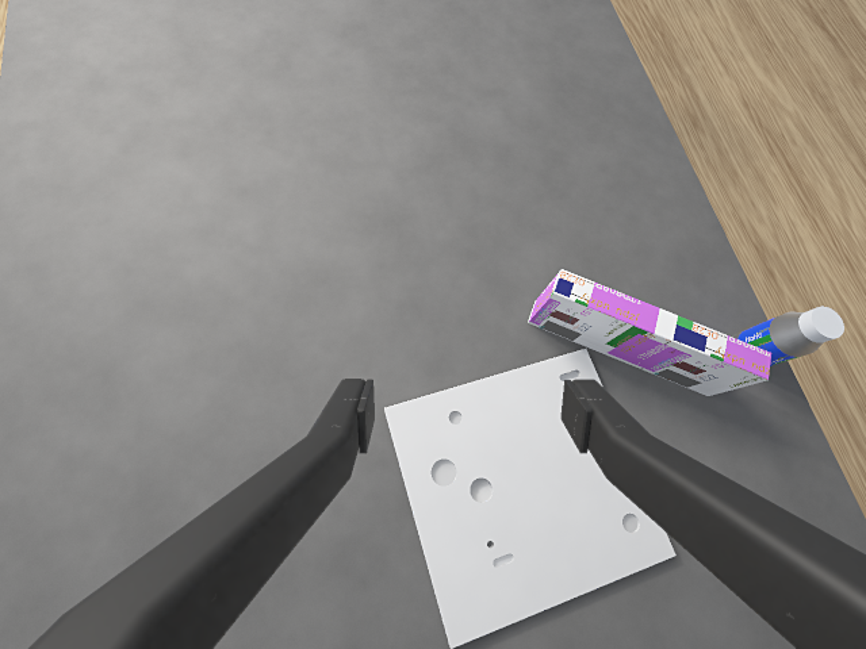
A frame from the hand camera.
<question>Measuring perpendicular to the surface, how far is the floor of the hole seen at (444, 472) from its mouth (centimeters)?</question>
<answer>0.4</answer>
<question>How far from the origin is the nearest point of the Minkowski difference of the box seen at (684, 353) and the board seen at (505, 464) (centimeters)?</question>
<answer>0.5</answer>
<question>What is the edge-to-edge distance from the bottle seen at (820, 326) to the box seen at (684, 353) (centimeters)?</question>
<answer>3.1</answer>
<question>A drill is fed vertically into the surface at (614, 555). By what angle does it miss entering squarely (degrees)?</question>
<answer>0</answer>
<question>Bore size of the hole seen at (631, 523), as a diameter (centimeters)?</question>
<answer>1.6</answer>
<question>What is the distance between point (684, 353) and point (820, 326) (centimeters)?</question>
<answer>11.7</answer>
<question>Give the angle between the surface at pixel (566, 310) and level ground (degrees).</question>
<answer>90</answer>
